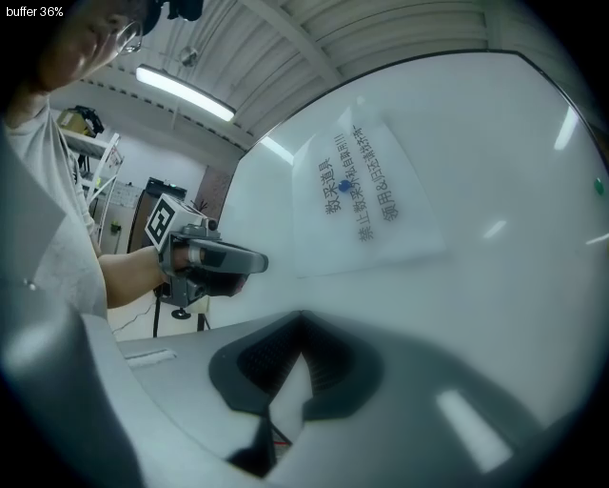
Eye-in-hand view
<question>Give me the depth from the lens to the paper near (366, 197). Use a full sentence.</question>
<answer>From where the picture was taken, the paper near (366, 197) is about 18.2 cm away.</answer>
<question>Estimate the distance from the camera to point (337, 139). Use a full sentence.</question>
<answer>The camera is separated from point (337, 139) by 24.2 cm.</answer>
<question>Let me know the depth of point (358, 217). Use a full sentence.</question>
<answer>Point (358, 217) sits 18.4 cm from the camera.</answer>
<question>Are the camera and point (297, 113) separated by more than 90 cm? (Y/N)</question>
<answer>N</answer>
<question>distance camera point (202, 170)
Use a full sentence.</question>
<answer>From the look of it, point (202, 170) is 397.4 cm from the camera.</answer>
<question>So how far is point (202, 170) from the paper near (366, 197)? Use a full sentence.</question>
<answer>Taking depth into account, point (202, 170) and the paper near (366, 197) are 567.0 cm apart.</answer>
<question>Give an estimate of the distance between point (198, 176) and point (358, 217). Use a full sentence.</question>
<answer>The real-world distance between point (198, 176) and point (358, 217) is approximately 562.8 cm.</answer>
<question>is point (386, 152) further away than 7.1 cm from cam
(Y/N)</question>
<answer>Y</answer>
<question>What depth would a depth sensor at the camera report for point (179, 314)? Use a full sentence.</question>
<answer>From where the picture was taken, point (179, 314) is about 152.2 cm away.</answer>
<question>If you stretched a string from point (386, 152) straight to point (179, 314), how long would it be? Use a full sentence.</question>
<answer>Taking depth into account, point (386, 152) and point (179, 314) are 259.8 cm apart.</answer>
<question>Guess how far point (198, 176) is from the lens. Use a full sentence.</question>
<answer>Looking through the camera, point (198, 176) is about 393.1 cm away.</answer>
